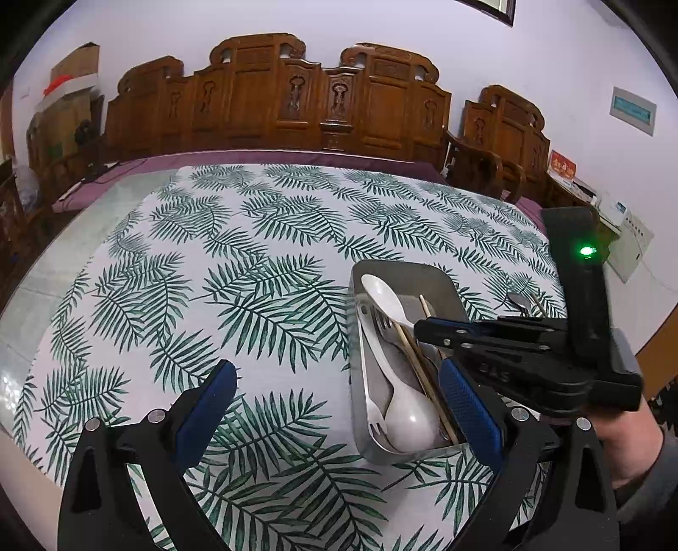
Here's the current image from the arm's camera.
(1) Is pixel 520,357 nearer the camera than pixel 250,75 is? True or false?
Solution: true
(2) Measure pixel 337,102 to pixel 481,414, straight line. (Unit: cm)
Solution: 140.2
(3) Roughly how far is pixel 368,281 from pixel 250,75 in the actual scene in cm?
Solution: 138.1
(4) Would you say pixel 454,130 or pixel 368,281 is farther from the camera?
Solution: pixel 454,130
(5) What distance separates pixel 337,102 from the camera in cm?
Solution: 107.3
(6) What's the range from the camera to pixel 225,236 in cm?
Solution: 38.6
(7) Estimate the camera's range to pixel 481,414. (Unit: cm)
Solution: 7.6
(8) Q: distance between pixel 225,236 and pixel 520,357 in cm?
Solution: 40.9
